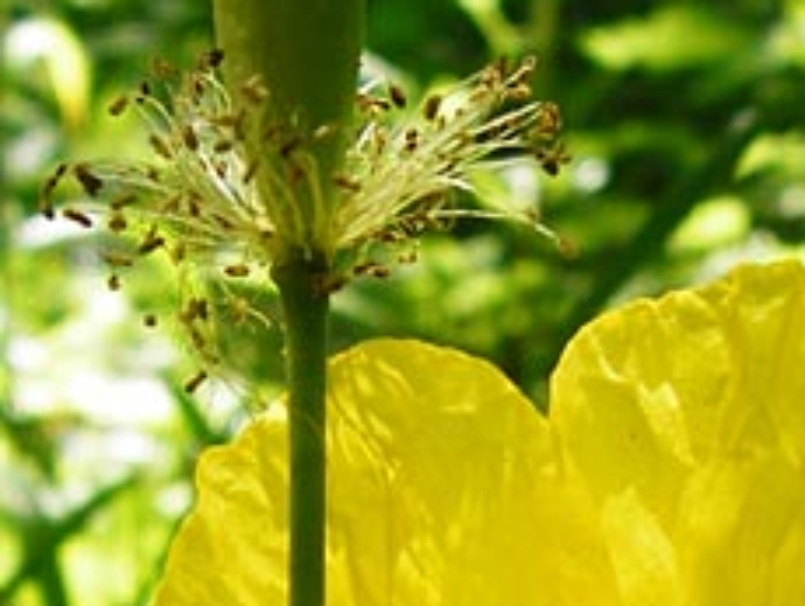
length (the cluster of stamens at pixel (281, 187))	0.029 m
camera depth of the cluster of stamens at pixel (281, 187)	0.214 m
